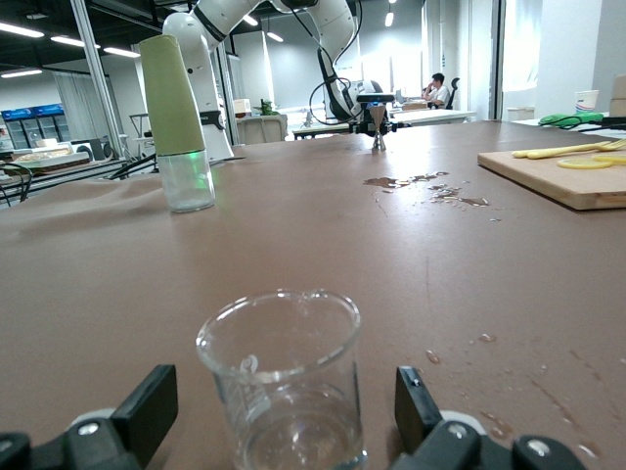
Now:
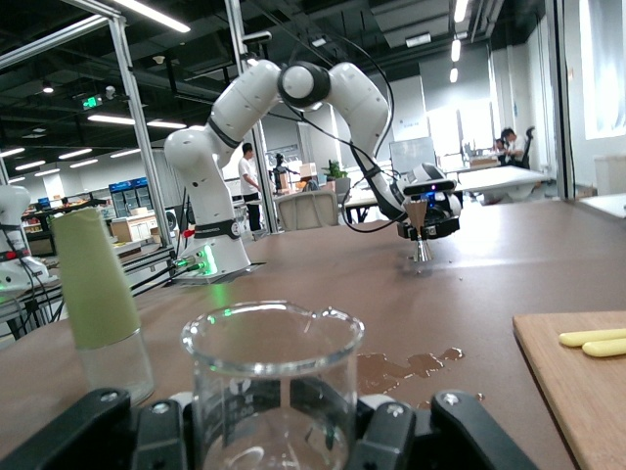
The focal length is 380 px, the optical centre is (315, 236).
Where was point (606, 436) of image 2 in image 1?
[547, 173]
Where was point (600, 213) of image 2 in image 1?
[521, 125]
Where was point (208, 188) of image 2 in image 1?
[202, 76]
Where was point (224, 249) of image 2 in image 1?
[212, 138]
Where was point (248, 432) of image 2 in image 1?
moved
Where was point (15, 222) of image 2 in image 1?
out of view
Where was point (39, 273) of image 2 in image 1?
out of view
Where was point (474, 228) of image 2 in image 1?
[425, 135]
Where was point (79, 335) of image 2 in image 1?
[163, 143]
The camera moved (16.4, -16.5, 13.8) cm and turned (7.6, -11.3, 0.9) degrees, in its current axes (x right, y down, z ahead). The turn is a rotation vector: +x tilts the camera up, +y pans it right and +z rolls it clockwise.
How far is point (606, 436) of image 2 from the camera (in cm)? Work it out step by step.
In image 1: (547, 173)
Lens distortion: small
With the camera's turn undone = (547, 173) rotated by (-7.6, 11.3, -0.9) degrees = (660, 213)
Parallax in y = 213 - 436 = -223 px
Pixels from centre = 213 - 236 = -23 px
Depth = (focal length · move down - pixels from centre · move ahead) / parallax = (380 · (-16.5) - (-23) · 13.8) / (-223) = (-6270 - (-317.4)) / (-223) = -5952.6 / (-223) = 26.7 cm
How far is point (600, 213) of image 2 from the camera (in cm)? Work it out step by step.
In image 1: (521, 125)
Lens distortion: small
With the camera's turn undone = (521, 125) rotated by (-7.6, 11.3, -0.9) degrees = (620, 162)
Parallax in y = 162 - 213 = -51 px
Pixels from centre = 162 - 236 = -74 px
Depth = (focal length · move down - pixels from centre · move ahead) / parallax = (380 · (-16.5) - (-74) · 13.8) / (-51) = (-6270 - (-1021.2)) / (-51) = -5248.8 / (-51) = 102.9 cm
